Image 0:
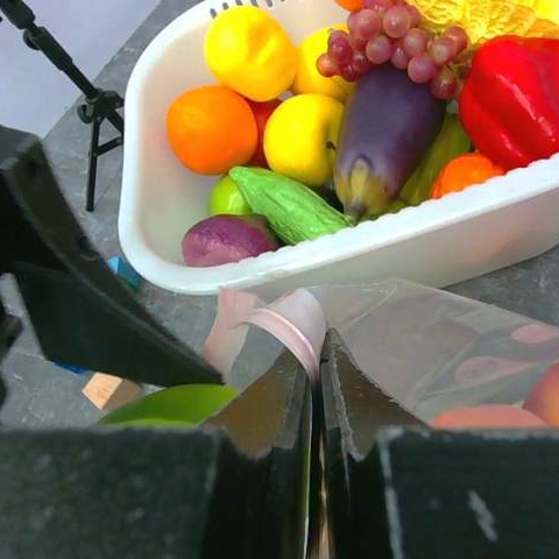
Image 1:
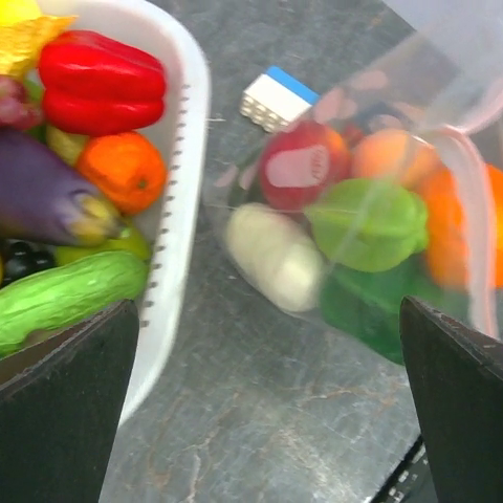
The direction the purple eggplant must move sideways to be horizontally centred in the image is right.
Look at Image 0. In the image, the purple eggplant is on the right.
